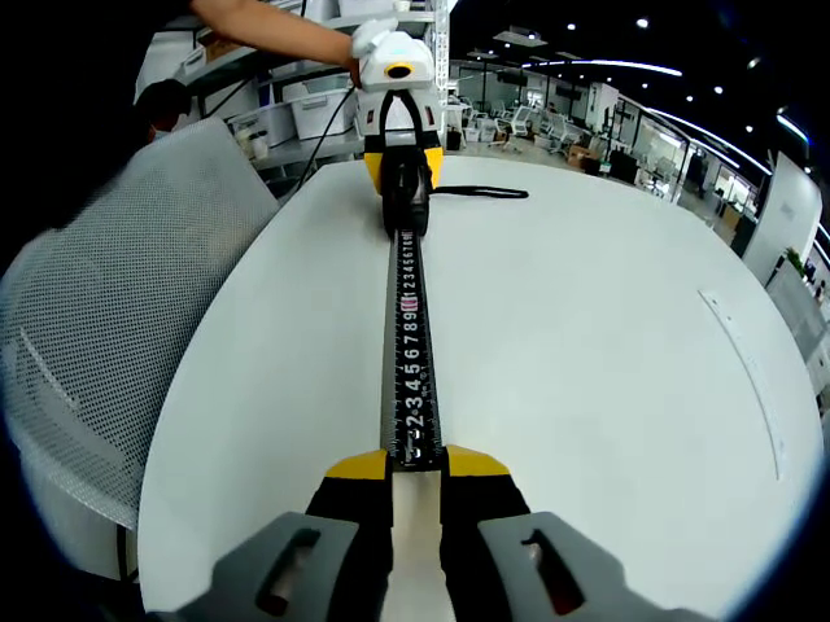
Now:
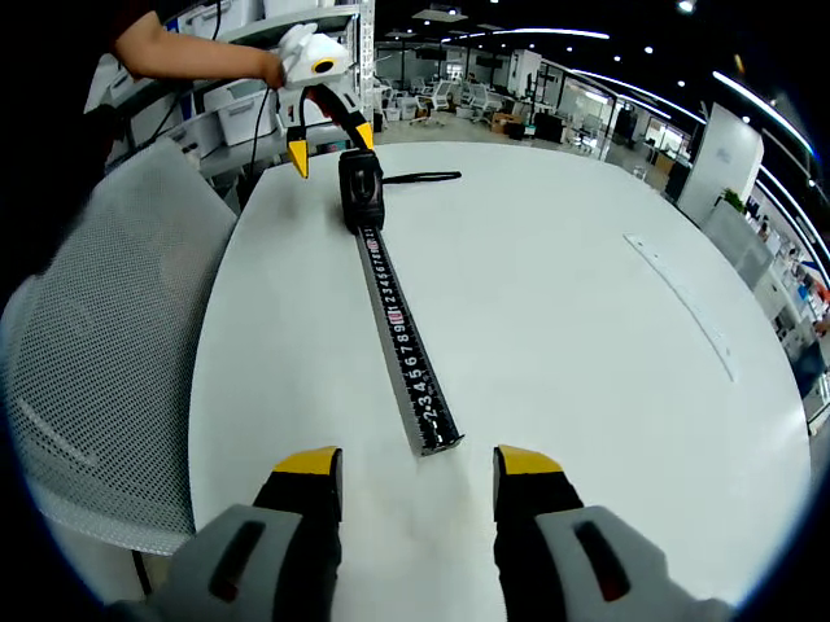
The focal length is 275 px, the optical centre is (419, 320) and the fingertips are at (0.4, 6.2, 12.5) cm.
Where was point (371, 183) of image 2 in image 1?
[414, 179]
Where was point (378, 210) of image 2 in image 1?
[419, 211]
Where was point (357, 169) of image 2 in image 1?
[400, 161]
